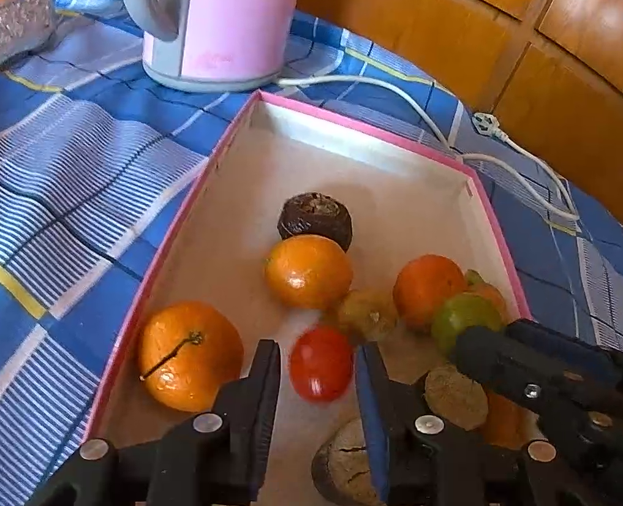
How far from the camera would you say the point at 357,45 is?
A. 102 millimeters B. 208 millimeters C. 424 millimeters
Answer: C
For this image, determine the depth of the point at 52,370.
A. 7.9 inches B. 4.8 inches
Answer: B
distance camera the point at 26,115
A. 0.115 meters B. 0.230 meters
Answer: B
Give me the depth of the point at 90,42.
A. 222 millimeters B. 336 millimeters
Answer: B
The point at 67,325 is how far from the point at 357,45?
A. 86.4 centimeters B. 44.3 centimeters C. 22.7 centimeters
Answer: B
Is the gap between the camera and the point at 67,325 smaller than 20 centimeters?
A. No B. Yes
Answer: B
